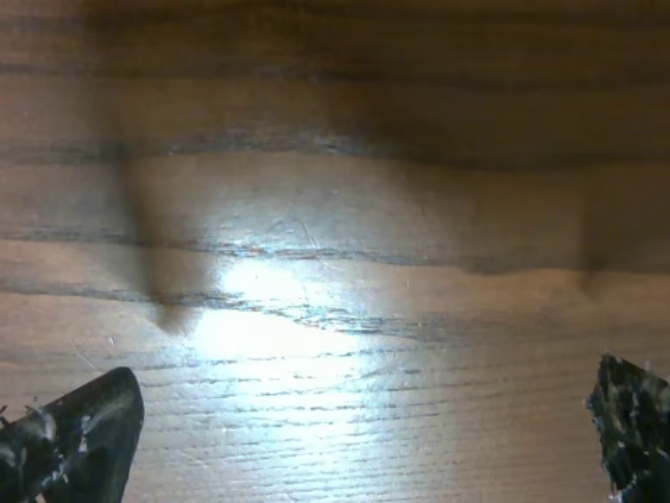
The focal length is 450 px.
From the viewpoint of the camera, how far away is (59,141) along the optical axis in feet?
0.312

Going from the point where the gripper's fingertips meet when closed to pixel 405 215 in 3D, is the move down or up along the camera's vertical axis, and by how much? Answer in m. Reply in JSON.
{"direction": "up", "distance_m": 0.043}

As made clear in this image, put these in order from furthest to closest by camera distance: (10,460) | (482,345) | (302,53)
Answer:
(482,345)
(302,53)
(10,460)

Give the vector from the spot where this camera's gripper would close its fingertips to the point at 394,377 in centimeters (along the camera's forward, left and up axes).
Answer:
(2.9, -1.2, 0.0)

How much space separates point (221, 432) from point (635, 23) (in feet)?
0.463

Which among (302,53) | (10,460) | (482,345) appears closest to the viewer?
(10,460)

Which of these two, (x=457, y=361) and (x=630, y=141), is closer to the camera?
(x=630, y=141)

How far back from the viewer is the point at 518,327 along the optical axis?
4.62 inches

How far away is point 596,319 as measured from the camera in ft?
0.383

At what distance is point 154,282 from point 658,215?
122 millimetres

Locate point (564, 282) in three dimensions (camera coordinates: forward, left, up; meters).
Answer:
(0.112, -0.058, -0.008)

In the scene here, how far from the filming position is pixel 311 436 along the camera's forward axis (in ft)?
0.433

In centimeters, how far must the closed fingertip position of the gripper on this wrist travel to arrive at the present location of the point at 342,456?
4.9

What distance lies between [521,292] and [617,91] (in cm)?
5.0

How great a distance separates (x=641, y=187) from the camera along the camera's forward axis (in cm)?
10.1

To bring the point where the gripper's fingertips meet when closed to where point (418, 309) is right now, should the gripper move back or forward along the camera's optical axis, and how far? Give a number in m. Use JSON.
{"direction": "forward", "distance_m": 0.020}

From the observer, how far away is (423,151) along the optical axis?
9.7 cm

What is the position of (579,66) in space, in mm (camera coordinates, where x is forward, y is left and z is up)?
(90, -51, 38)

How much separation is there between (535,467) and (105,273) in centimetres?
13.7

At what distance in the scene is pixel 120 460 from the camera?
89mm

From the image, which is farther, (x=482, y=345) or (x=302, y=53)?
(x=482, y=345)

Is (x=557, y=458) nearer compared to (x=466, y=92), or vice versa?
(x=466, y=92)

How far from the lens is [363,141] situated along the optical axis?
0.096 meters

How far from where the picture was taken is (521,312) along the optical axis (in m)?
0.115

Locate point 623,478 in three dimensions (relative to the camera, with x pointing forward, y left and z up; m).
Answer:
(0.082, -0.054, -0.043)

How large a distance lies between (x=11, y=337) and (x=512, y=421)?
13.7cm

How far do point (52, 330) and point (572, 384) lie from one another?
0.140 meters
